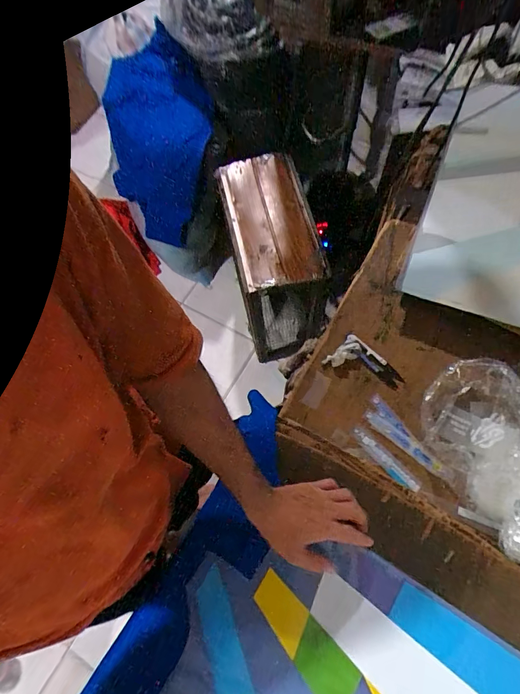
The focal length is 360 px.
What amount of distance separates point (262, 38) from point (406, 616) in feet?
4.781

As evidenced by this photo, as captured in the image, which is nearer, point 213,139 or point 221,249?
point 213,139

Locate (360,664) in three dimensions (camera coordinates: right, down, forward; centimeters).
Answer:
(13.1, 41.3, 47.4)

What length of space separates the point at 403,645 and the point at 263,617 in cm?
18.4

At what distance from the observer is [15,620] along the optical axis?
30.6cm

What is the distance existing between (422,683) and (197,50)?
1589mm

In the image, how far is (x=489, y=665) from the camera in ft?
1.524

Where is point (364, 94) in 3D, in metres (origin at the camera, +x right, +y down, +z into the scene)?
(0.417, -1.008, 1.457)

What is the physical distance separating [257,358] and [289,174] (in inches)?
27.24

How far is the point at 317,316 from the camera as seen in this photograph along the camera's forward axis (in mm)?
1239

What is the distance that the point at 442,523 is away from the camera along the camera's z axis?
0.535 m

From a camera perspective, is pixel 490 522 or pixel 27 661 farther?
pixel 27 661

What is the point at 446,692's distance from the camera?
45.8cm

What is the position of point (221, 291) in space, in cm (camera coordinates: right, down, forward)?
(-17.5, -24.8, 163.8)

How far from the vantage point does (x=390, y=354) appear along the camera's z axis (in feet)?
2.123

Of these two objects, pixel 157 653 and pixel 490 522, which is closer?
pixel 157 653

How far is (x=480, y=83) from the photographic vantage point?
761 mm

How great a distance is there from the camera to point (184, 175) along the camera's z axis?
142.2 cm

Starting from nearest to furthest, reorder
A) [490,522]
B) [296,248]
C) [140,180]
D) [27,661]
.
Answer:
[490,522] → [296,248] → [27,661] → [140,180]

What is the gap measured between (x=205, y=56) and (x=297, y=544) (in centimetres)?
139.3

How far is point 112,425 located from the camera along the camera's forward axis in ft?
1.164

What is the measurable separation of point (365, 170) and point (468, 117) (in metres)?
1.151

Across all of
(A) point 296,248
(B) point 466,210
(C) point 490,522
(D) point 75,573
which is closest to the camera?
(D) point 75,573
